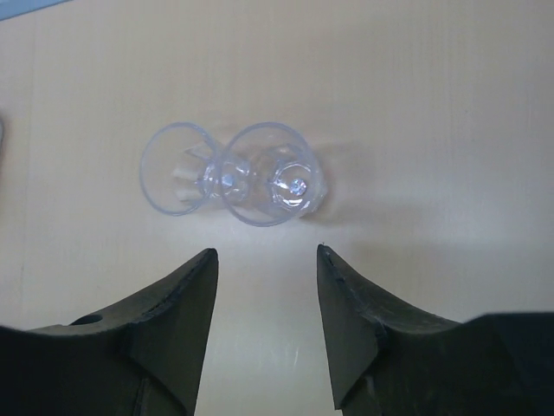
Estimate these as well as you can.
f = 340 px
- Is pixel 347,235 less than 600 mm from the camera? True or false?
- True.
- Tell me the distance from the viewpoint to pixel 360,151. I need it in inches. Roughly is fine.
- Close to 10 in.
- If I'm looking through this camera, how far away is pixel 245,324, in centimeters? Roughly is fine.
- Looks like 29 cm.
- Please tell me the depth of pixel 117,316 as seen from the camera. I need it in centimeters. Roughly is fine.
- I'd estimate 8 cm.
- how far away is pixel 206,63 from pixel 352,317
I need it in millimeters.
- Just about 295 mm.
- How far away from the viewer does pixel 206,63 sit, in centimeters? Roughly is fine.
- 31 cm.
